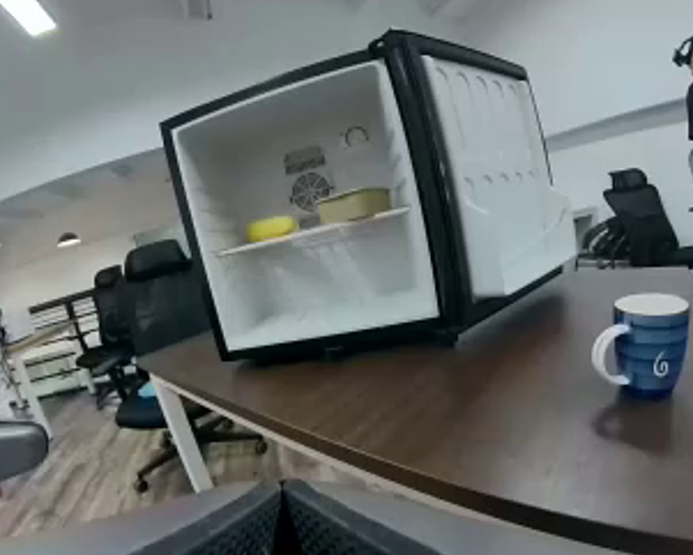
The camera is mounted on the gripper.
Prompt: Range to the spot at pixel <254, 404>? No need to be exact.
Response: about 19 in

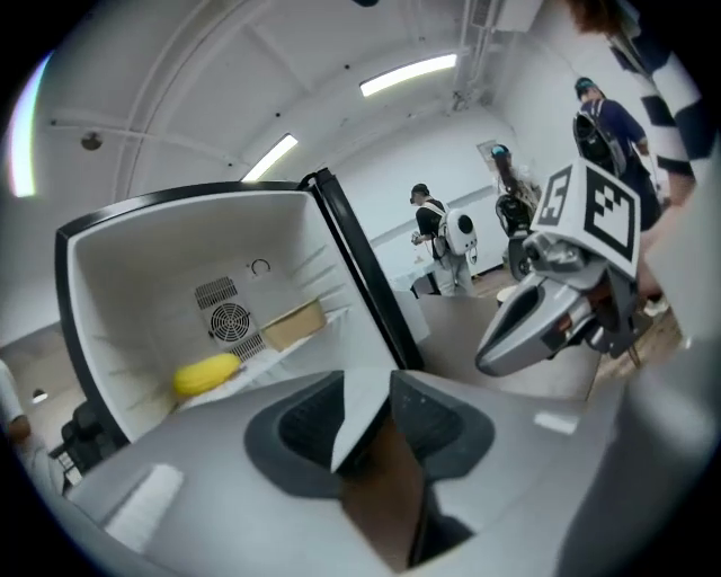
Prompt: Range to the spot at pixel <429, 150>? No need to be exact.
Response: about 95 in

